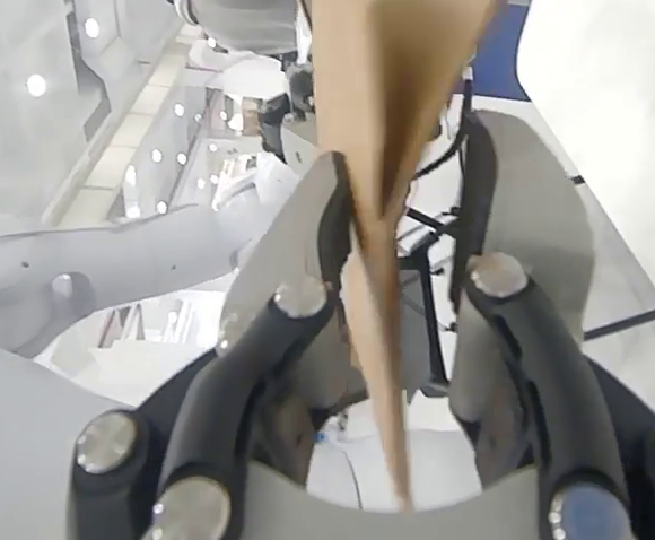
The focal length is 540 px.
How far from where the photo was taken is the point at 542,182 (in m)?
0.100

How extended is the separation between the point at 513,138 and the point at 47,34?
232.86 inches

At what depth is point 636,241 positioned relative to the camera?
16.42 inches

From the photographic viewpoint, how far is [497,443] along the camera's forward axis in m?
0.084

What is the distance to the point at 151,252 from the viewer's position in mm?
578

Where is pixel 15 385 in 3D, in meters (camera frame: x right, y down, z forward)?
(-0.203, 0.075, 0.388)

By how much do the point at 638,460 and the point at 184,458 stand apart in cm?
5.8

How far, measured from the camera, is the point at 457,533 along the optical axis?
6.4cm

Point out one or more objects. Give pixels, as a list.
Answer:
- folded carton (422, 14)

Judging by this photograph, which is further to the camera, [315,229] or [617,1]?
[617,1]

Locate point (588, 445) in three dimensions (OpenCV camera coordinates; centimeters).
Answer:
(3.1, 2.1, 6.6)

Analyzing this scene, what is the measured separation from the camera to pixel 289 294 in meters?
0.093

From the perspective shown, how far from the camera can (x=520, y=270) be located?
0.280 feet

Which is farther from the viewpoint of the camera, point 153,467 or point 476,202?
point 476,202

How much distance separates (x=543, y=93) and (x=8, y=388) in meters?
0.560

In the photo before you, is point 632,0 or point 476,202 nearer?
point 476,202

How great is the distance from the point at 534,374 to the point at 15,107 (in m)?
5.644

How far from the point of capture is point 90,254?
557mm
